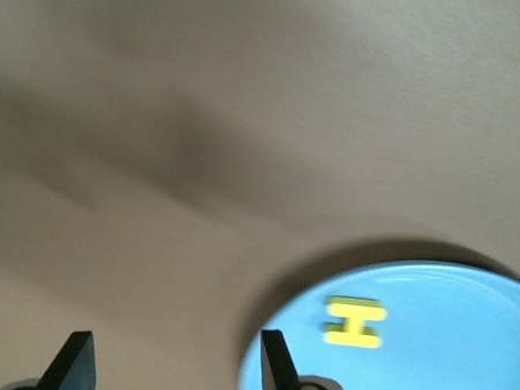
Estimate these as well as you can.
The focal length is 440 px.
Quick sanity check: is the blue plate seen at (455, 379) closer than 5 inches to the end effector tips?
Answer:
no
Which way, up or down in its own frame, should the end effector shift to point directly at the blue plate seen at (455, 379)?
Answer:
down
